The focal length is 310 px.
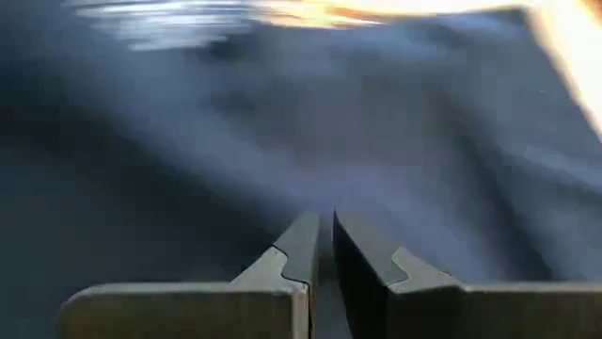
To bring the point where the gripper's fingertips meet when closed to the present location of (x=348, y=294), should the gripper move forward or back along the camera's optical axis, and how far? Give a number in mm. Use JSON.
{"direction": "back", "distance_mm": 24}

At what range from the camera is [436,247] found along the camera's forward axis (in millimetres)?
148

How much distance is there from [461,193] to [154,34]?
18.6 cm

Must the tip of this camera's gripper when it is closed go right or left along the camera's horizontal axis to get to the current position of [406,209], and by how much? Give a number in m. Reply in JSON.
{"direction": "right", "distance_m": 0.044}

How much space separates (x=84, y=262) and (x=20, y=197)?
40 mm

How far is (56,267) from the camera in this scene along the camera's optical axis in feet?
0.406

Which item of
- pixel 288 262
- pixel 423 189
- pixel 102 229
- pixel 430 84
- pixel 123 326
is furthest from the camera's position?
pixel 430 84

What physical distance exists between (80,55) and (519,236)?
242 mm

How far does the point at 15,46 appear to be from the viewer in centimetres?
14.5

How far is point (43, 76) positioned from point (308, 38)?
0.449 feet

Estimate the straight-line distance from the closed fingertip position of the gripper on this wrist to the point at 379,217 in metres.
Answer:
0.053

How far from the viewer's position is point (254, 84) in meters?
0.164

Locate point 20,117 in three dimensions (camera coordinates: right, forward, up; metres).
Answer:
(-0.127, 0.138, 0.024)

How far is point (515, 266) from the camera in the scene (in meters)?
0.151

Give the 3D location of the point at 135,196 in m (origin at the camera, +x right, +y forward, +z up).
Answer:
(-0.073, 0.137, -0.012)

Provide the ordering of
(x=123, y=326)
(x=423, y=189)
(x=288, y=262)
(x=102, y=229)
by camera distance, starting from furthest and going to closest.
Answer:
(x=423, y=189), (x=102, y=229), (x=288, y=262), (x=123, y=326)

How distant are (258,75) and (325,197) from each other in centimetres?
7.5

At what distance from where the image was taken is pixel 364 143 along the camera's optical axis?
6.54 inches

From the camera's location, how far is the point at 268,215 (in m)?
0.147

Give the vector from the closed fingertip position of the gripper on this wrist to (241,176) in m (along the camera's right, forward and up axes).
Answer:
(-0.038, 0.038, 0.016)

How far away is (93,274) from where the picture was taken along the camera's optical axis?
0.125 metres

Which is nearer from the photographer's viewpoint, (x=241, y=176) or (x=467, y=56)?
(x=241, y=176)

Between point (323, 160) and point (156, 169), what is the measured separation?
0.081 m

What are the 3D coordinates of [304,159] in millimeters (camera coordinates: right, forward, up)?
(3, 157, 6)

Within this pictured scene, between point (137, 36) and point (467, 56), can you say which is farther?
point (467, 56)

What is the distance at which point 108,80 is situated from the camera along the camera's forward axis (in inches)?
5.91
